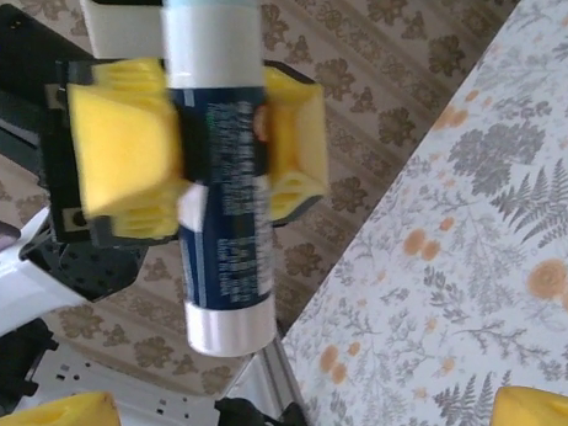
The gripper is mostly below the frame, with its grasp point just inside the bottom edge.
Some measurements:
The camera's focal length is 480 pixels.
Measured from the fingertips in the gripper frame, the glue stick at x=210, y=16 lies 2.1 centimetres to the left, 6.9 centimetres up and 5.0 centimetres forward.
